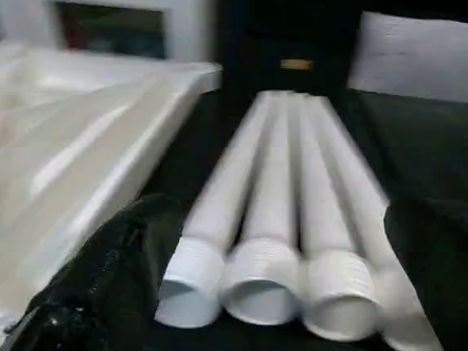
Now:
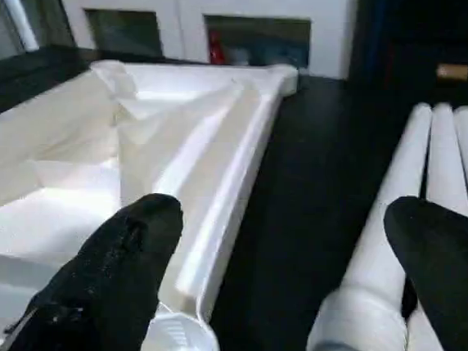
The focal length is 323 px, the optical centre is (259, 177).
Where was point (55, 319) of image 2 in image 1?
on the gripper
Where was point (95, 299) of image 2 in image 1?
on the gripper
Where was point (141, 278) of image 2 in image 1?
on the gripper
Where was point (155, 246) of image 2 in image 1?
on the gripper
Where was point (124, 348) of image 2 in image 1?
on the gripper
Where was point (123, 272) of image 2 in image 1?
on the gripper
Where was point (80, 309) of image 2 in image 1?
on the gripper
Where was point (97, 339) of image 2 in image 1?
on the gripper
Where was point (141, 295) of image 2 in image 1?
on the gripper
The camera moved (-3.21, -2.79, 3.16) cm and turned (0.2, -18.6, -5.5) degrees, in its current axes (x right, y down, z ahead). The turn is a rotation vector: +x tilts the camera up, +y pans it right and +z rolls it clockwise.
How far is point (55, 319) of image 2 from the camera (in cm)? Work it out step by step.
In image 1: it moves with the camera, so can't triangulate
Estimated depth ≈ 5.1 cm
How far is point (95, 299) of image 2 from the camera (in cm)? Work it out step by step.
In image 1: it moves with the camera, so can't triangulate
Estimated depth ≈ 5.7 cm
